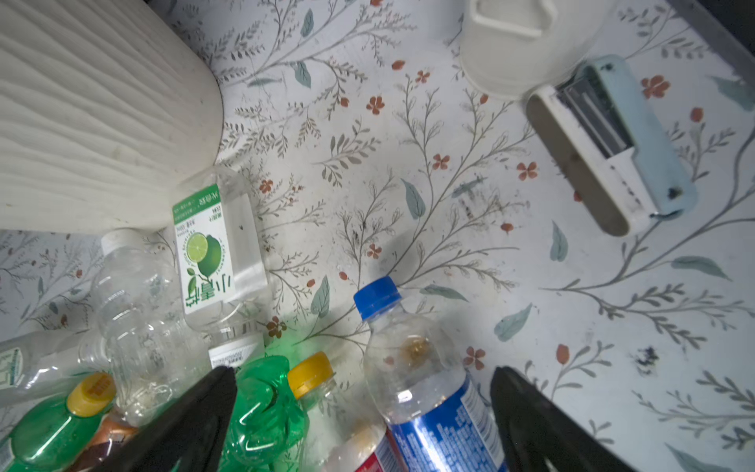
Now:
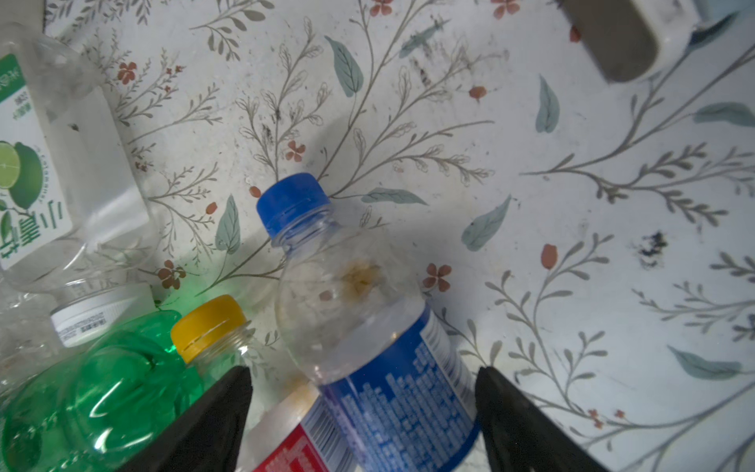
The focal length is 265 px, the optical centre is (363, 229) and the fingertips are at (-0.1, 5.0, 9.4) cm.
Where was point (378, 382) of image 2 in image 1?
[431, 427]
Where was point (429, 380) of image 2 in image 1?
[466, 433]
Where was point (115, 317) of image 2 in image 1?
[247, 355]
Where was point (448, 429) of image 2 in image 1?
[478, 469]
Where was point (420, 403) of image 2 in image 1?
[459, 447]
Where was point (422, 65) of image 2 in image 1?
[467, 204]
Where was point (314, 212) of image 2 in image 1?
[392, 304]
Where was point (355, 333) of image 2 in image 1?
[413, 390]
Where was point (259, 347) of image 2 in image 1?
[336, 392]
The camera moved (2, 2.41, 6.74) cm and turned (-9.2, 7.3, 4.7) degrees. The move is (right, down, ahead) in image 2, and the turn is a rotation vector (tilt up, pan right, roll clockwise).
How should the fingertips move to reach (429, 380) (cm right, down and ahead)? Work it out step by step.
Match in image 1: (466, 433)
Lens distortion: small, but non-square pixels can throw off triangulation
Estimated depth ≈ 8.9 cm
Right of the camera ≈ 2.2 cm
Down from the camera ≈ 4.7 cm
Offset = (right, down, depth) − fingertips = (2.2, 4.7, 8.9) − (-0.1, 5.0, 9.4) = (2.3, -0.3, -0.5) cm
Between the fingers? maybe
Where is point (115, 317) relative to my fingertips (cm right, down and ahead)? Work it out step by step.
Match in image 1: (247, 355)
Lens distortion: small
With the camera's turn undone = (247, 355) rotated by (9.2, -7.3, -4.7) degrees = (223, 322)
Parallax in x = 223 − 115 = 108 px
Pixels from centre = 223 − 363 = -140 px
Depth = (focal length × move right − pixels from centre × move ahead) / parallax = (265 × 2 − (-140) × 6.74) / 108 = (530 − (-943.6)) / 108 = 1473.6 / 108 = 13.6 cm
Right of the camera ≈ -12.8 cm
Down from the camera ≈ 4.2 cm
Offset = (right, down, depth) − fingertips = (-12.8, 4.2, 13.6) − (-0.1, 5.0, 9.4) = (-12.7, -0.8, 4.2) cm
Between the fingers? no
